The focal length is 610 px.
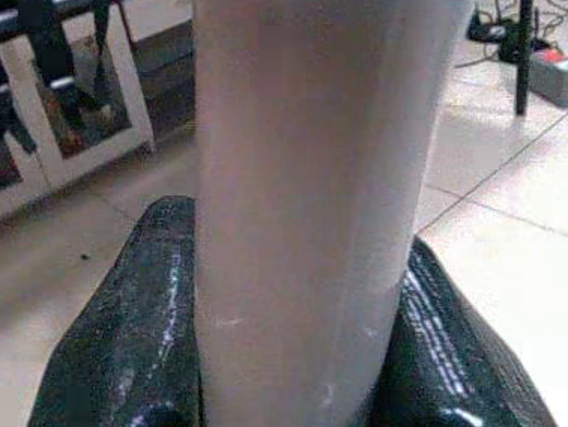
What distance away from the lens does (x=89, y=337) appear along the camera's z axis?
60mm

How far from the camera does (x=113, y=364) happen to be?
0.06 m

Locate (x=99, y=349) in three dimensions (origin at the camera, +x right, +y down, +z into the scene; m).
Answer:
(-0.018, 0.013, 0.059)

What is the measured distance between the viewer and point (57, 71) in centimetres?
69.8

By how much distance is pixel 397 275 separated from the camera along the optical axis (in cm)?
6.2

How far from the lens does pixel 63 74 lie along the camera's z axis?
0.70 metres

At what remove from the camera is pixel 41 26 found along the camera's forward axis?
67.1cm

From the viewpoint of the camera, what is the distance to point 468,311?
0.214 feet

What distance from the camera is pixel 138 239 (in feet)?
0.24

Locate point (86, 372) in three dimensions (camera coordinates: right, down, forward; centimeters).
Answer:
(-1.9, 1.5, 5.7)

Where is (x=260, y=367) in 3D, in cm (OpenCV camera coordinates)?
(-0.2, 1.5, 6.1)

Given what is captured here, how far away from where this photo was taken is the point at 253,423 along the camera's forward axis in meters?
0.06
